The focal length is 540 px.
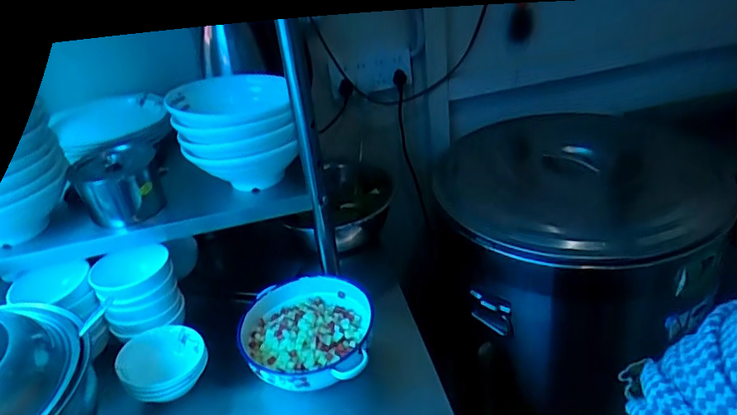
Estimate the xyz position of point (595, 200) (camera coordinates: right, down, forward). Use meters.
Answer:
(0.429, -0.013, 1.026)

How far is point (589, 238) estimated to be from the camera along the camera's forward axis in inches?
34.40

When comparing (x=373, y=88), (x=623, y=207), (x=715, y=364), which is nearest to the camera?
(x=715, y=364)

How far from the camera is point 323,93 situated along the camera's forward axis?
122.3 cm

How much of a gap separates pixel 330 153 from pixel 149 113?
0.443 m

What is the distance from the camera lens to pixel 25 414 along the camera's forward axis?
24.03 inches

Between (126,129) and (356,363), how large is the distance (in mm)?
637

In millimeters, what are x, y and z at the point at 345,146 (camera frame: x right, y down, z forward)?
(-56, -149, 1332)

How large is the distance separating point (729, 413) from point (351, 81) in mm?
1011

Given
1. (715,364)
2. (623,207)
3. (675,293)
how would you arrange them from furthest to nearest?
(623,207) > (675,293) > (715,364)

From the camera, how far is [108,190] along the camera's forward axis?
78.6cm

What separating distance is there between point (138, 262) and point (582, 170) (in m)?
0.814

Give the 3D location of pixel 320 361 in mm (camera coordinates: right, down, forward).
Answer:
(-66, 215, 758)

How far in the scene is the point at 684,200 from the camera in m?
0.944

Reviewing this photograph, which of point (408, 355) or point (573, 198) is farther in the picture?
point (573, 198)

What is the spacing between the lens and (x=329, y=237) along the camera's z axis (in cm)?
89.5

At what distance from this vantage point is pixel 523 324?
95.5 cm

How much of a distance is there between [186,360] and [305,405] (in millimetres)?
181

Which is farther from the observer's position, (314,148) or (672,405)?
(314,148)

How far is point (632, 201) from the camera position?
39.77 inches

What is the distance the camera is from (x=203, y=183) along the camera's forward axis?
3.003 ft

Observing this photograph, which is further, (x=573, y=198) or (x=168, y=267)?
(x=573, y=198)

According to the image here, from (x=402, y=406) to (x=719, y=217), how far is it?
2.086 ft
